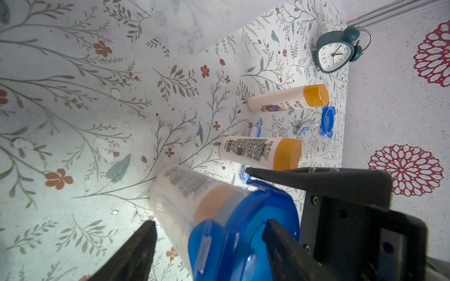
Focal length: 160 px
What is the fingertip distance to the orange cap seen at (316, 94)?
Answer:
~8.2 in
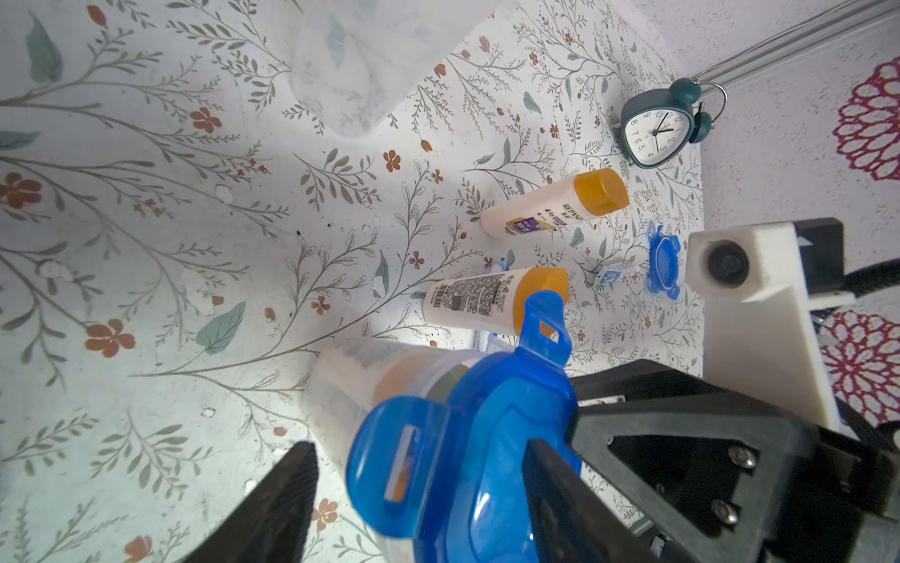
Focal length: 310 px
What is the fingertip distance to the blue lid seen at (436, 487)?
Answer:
~0.4 in
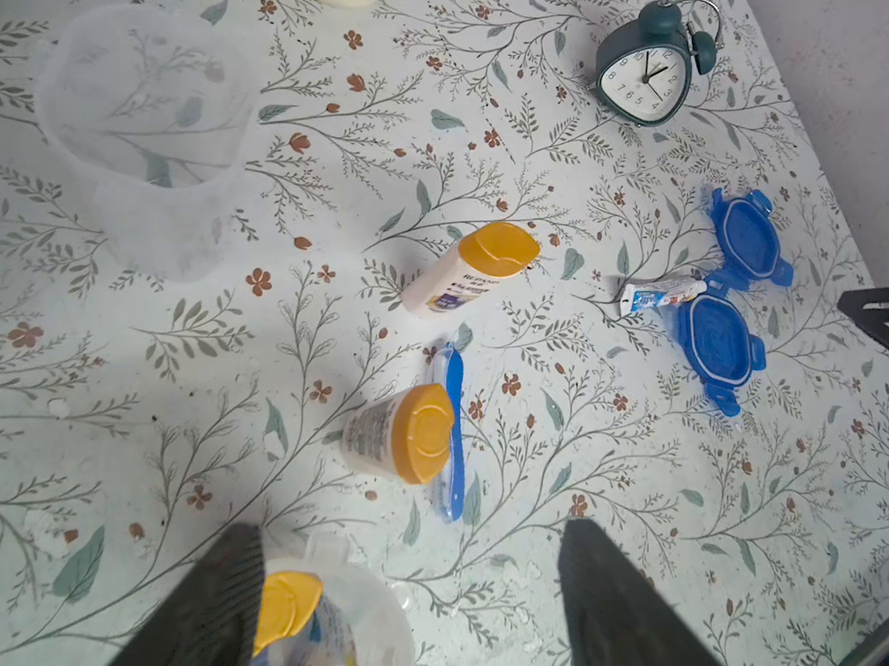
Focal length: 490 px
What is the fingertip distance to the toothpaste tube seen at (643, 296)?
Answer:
~15.1 in
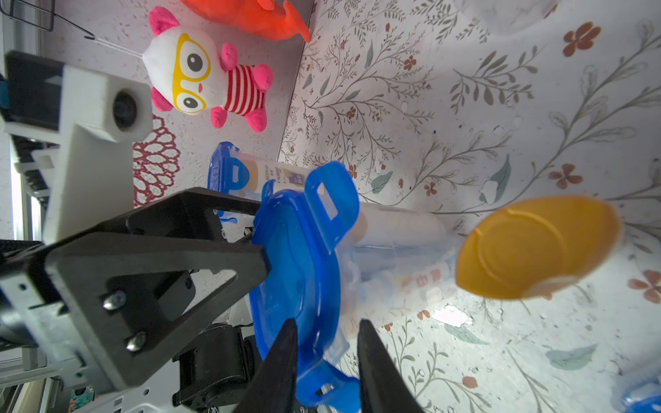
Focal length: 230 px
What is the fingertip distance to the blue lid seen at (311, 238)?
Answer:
~1.5 in
